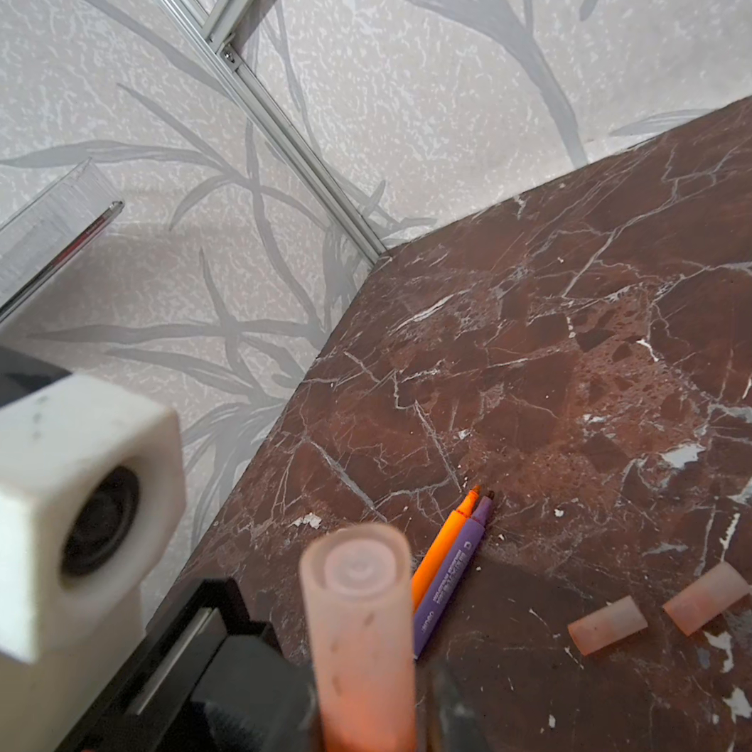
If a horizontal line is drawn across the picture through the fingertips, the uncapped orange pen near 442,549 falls above it.
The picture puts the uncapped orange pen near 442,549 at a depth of 13.6 inches.
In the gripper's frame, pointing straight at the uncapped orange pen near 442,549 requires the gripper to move down.
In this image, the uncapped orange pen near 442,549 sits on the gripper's right.
